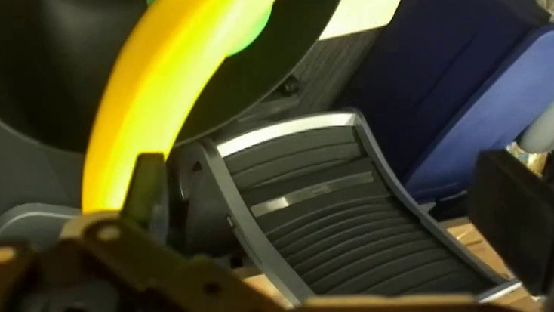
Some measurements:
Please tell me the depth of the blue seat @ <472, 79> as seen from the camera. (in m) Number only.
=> 1.538
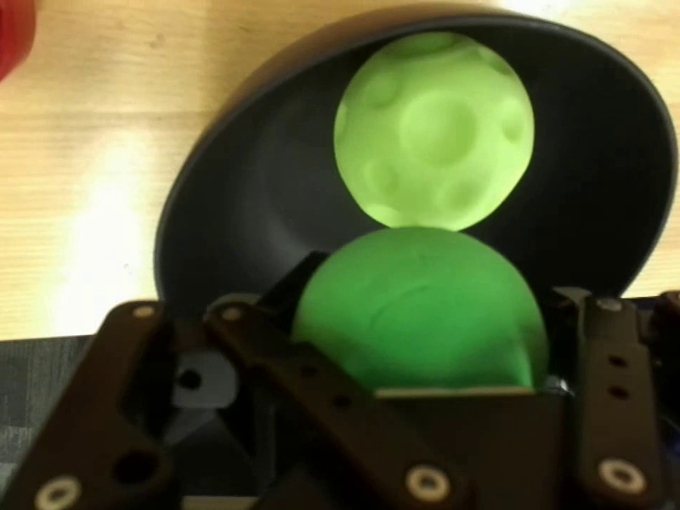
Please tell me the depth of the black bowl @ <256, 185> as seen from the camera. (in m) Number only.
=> 0.220
